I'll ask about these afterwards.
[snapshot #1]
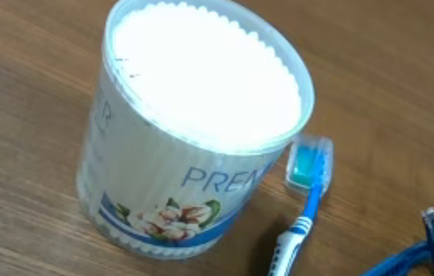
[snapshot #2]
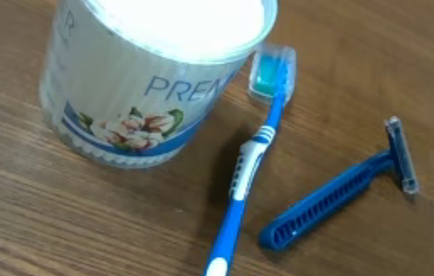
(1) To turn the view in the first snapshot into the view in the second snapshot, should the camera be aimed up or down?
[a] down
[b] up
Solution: [a]
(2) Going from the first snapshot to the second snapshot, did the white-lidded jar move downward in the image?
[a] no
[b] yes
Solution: [a]
